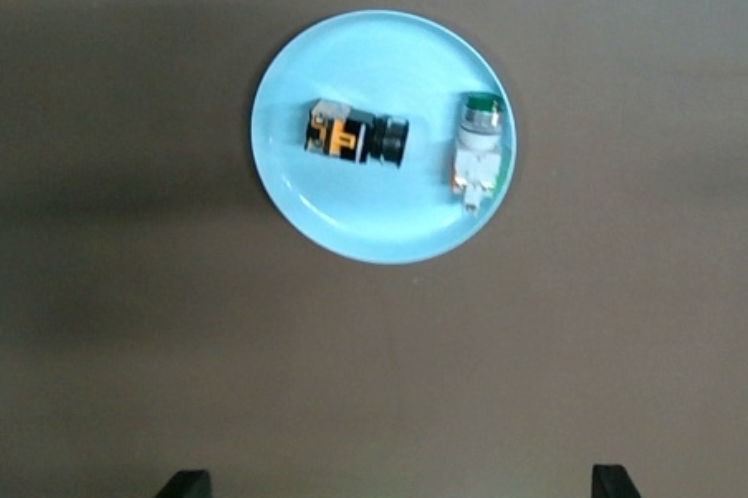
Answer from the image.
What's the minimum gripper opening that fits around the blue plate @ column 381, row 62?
It's about 18.6 centimetres across.
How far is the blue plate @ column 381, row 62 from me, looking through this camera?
Depth: 43.8 centimetres.
